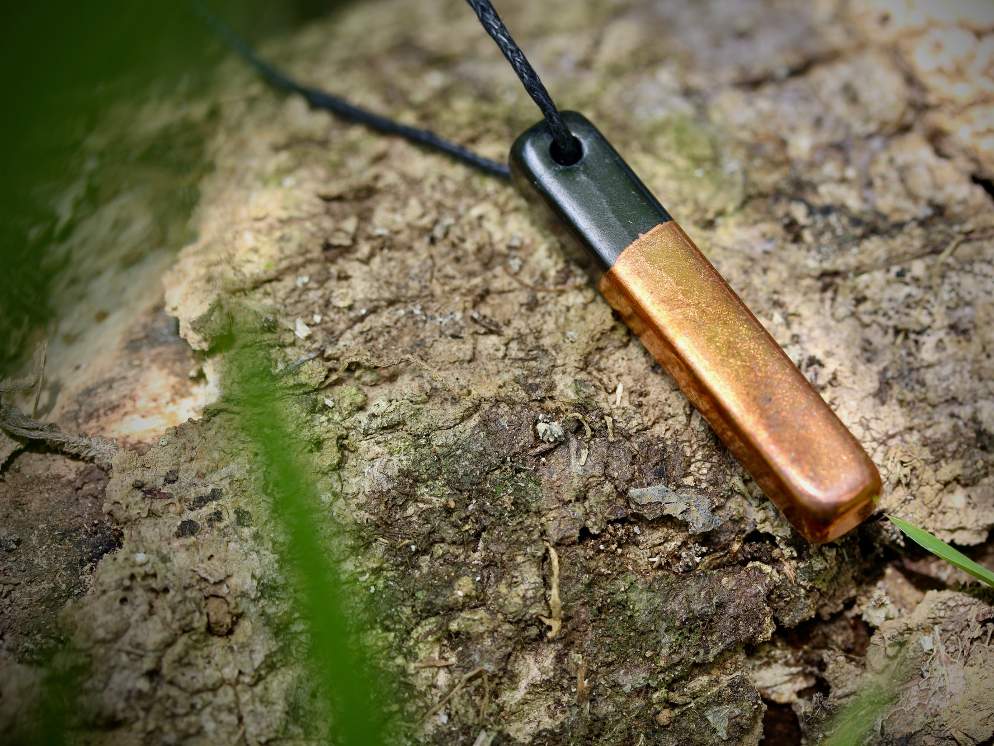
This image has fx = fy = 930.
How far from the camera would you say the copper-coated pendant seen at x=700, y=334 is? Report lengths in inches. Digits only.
3.0

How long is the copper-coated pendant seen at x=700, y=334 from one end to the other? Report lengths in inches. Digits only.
1.7

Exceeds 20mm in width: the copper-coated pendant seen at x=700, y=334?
No.

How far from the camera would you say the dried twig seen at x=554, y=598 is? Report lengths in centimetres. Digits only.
7.5

